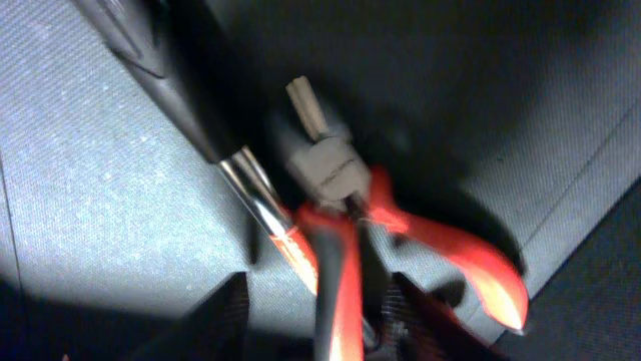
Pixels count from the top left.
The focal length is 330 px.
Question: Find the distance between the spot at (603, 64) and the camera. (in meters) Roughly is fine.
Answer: 0.08 meters

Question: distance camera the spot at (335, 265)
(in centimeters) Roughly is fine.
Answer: 8 centimeters

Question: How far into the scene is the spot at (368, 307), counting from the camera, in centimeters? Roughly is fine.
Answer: 12 centimeters

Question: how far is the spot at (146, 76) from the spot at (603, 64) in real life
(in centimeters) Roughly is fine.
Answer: 11 centimeters

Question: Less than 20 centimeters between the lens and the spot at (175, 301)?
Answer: yes

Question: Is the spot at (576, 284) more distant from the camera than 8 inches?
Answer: no

